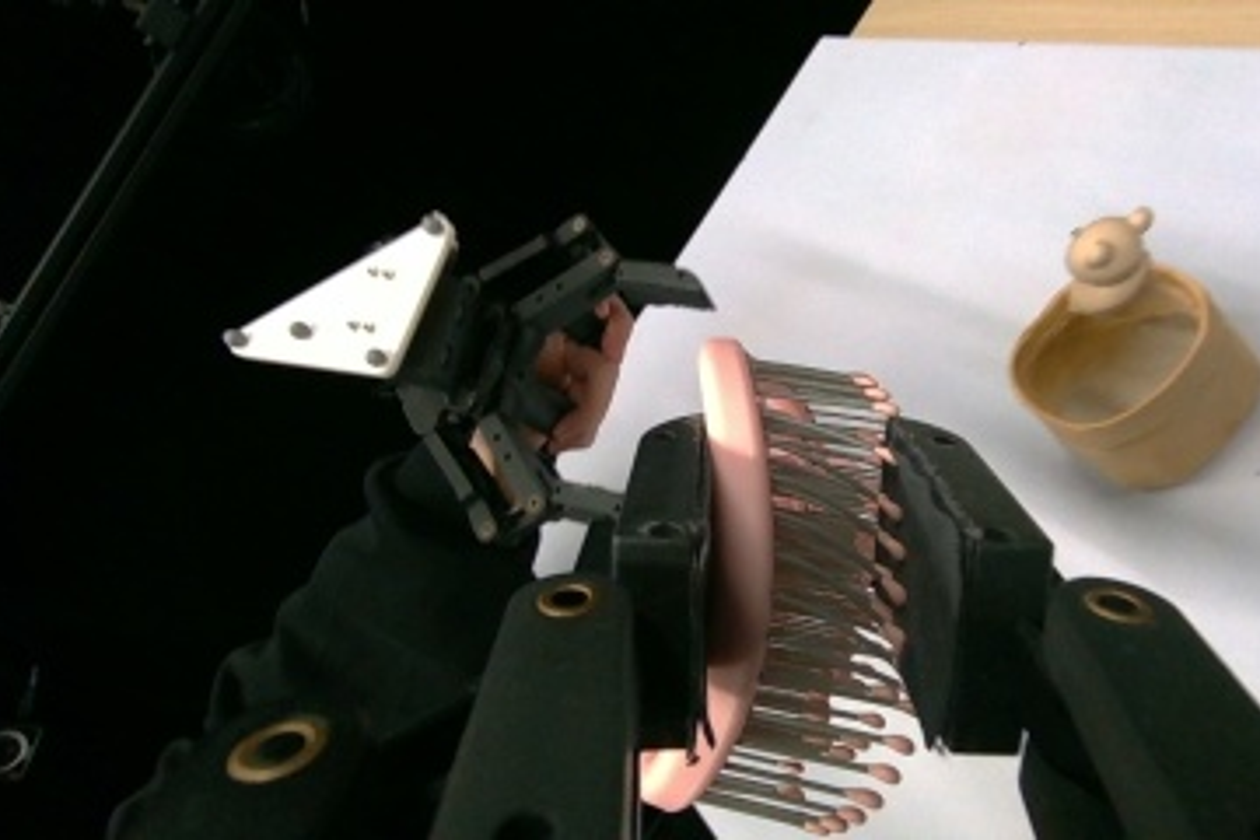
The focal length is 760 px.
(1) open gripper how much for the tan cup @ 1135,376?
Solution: about 90 mm
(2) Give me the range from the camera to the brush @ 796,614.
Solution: about 105 mm
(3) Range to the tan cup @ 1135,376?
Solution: about 348 mm
